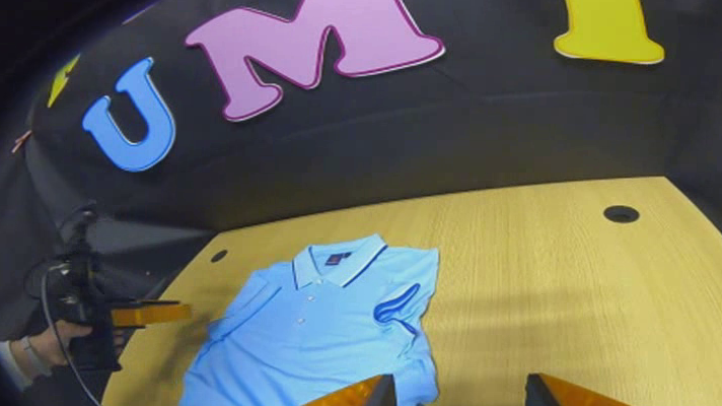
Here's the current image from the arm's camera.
The surface at x=705, y=337 sits 16.2 cm from the camera.
The actual distance between the surface at x=202, y=220 and the surface at x=517, y=293 is close to 78.1 cm.
A string stretched from the surface at x=374, y=364 to the surface at x=568, y=108 would measure 50.7 cm.
Given the surface at x=545, y=209 and the surface at x=202, y=220, the farther one from the lens is the surface at x=202, y=220.
Measured from the camera, the surface at x=517, y=293 is 34.5 cm away.
Of the surface at x=249, y=142 and the surface at x=568, y=108, the camera is farther from the surface at x=249, y=142.
The camera is separated from the surface at x=374, y=364 by 33.7 cm.
